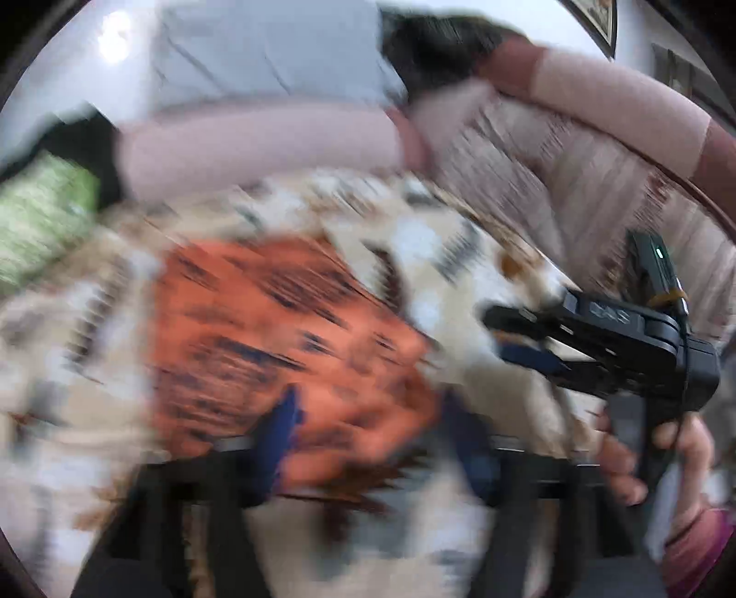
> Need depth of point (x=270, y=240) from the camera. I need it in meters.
About 0.309 m
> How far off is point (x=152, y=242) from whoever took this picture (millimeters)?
About 351 mm
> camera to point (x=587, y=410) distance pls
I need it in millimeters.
About 245 mm
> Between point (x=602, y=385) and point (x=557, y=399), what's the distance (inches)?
About 3.7 in
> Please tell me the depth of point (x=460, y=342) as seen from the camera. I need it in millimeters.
About 305 mm
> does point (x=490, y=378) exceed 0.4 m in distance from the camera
No
